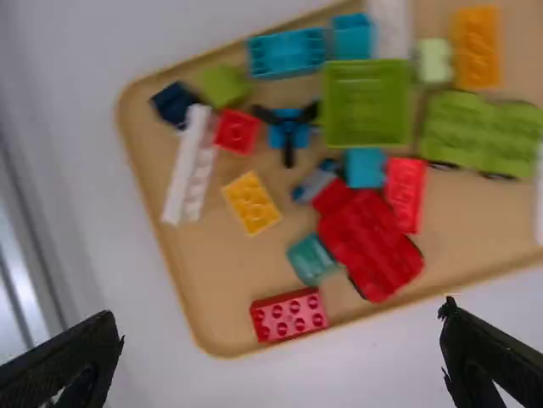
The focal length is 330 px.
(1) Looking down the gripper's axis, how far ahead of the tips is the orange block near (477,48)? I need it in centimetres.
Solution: 22.1 cm
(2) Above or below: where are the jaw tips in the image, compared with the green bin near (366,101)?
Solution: Below
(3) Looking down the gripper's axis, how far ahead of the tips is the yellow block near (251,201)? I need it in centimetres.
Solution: 18.2 cm
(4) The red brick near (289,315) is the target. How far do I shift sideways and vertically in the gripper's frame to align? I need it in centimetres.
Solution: Right by 0.9 cm / down by 13.8 cm
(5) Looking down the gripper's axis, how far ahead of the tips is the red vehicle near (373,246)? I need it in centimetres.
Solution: 15.6 cm
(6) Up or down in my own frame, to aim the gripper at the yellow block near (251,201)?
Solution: Down
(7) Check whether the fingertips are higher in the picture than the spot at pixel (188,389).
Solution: Yes
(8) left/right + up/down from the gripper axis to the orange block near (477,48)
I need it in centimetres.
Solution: Right by 15.8 cm / up by 7.1 cm
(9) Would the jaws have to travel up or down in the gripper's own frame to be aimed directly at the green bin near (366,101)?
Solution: Up
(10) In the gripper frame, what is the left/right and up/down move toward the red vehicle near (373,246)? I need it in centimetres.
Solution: Right by 7.6 cm / down by 7.4 cm
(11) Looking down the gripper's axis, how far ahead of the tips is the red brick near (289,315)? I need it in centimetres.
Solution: 14.7 cm
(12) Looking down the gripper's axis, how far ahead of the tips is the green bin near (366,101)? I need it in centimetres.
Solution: 20.5 cm
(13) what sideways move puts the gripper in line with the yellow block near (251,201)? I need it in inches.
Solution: Left by 0.9 in
